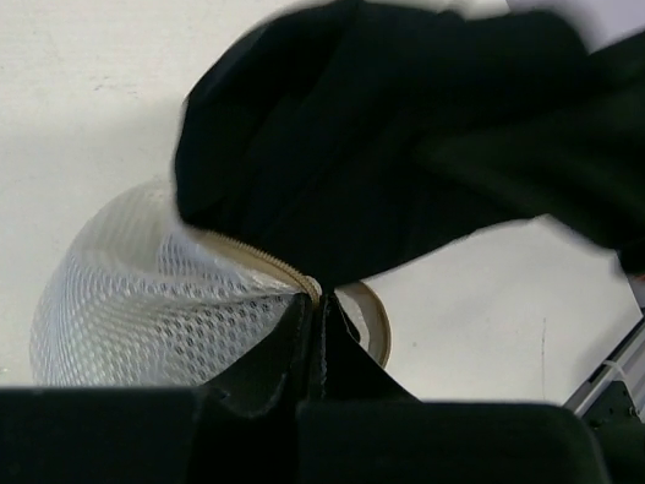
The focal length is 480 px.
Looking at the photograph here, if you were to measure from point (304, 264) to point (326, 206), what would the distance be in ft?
0.071

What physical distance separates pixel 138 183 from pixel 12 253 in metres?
0.081

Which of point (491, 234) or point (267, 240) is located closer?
point (267, 240)

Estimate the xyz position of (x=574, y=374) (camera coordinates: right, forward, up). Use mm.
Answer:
(274, 507, -144)

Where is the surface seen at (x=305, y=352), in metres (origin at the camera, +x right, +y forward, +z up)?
(-0.003, 0.097, -0.022)

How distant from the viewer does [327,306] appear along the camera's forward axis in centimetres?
13.1

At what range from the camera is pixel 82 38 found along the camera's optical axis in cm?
31.4

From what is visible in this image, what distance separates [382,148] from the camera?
5.65 inches

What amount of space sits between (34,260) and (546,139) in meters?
0.260

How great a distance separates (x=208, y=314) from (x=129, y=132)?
0.674ft

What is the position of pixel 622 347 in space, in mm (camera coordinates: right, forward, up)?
(372, 577, -131)

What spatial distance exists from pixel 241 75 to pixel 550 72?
0.282ft

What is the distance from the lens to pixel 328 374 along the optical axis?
3.35 inches

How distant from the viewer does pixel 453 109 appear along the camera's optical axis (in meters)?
0.134

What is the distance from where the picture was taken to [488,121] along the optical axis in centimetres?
13.6

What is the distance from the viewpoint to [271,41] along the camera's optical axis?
138 mm

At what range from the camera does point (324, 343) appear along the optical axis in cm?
10.2

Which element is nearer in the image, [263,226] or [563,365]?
[263,226]

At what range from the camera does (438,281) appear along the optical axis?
1.411ft

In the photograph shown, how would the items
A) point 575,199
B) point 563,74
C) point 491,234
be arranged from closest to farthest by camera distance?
point 563,74
point 575,199
point 491,234

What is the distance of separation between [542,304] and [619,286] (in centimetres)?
18.7

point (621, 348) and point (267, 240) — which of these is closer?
point (267, 240)

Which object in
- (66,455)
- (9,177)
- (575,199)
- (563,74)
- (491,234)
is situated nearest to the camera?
(66,455)
